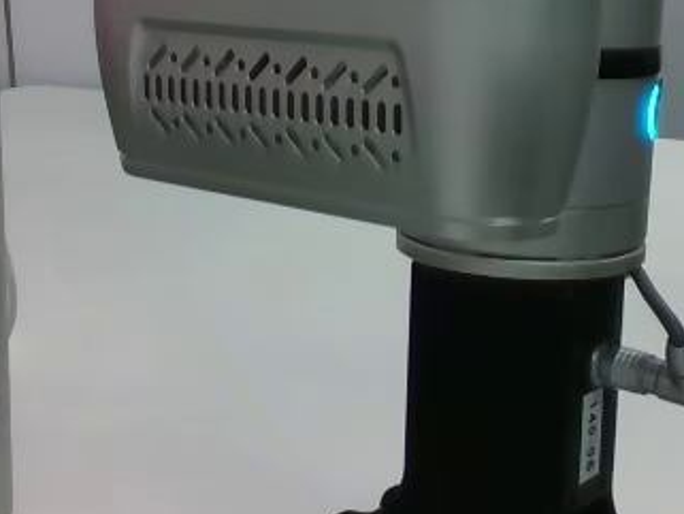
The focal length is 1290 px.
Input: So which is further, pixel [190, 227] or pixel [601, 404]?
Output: pixel [190, 227]
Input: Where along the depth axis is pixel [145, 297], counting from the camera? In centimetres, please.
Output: 61.4 centimeters
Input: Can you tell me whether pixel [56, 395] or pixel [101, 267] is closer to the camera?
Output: pixel [56, 395]
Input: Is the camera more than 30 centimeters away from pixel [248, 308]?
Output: yes
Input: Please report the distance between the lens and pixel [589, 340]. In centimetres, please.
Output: 24.6 centimeters
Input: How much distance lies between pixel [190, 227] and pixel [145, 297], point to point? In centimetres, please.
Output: 8.4 centimeters
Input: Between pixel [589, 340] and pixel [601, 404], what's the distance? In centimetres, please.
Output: 1.6 centimeters
